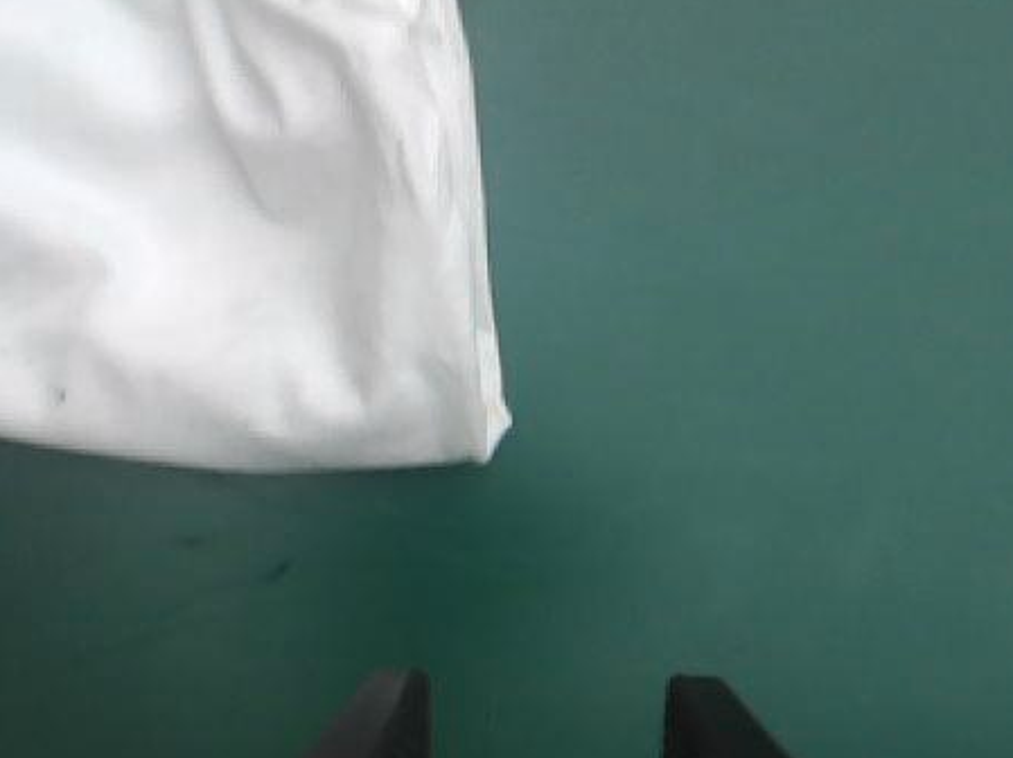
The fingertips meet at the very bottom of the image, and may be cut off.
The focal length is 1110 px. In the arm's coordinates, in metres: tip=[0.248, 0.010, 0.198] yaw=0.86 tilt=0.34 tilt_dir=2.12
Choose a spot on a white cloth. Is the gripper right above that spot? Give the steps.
White cloth: pixel (143, 215)
Where the gripper would land: (478, 585)
Offset right in the picture ≈ -0.070 m
Offset up in the picture ≈ 0.075 m
Picture right, in the arm's axes = (cos(yaw), sin(yaw)) = (cos(0.86), sin(0.86)) = (0.652, 0.758)
Picture up, in the arm's axes = (-sin(yaw), cos(yaw)) = (-0.758, 0.652)
Move = offset right × picture right + offset up × picture up = -0.070 × (0.652, 0.758) + 0.075 × (-0.758, 0.652) = (-0.102, -0.004) m
Goal = tip + move = (0.248, 0.010) + (-0.102, -0.004) = (0.146, 0.006) m
Distance to move = √((-0.102)² + (-0.004)²) = 0.102 m
Lined up (within 0.02 m)? 0.102 ≥ 0.02, so no
